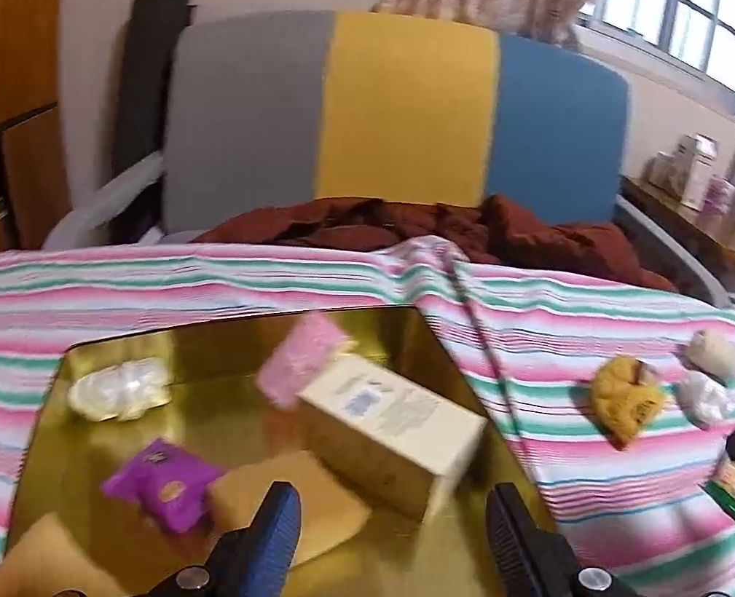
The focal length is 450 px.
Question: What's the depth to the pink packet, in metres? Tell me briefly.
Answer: 0.294 meters or so.

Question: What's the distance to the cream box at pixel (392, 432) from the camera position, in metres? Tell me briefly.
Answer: It's 0.239 meters away.

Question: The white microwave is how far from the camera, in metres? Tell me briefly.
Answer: I don't see any white microwave in this image.

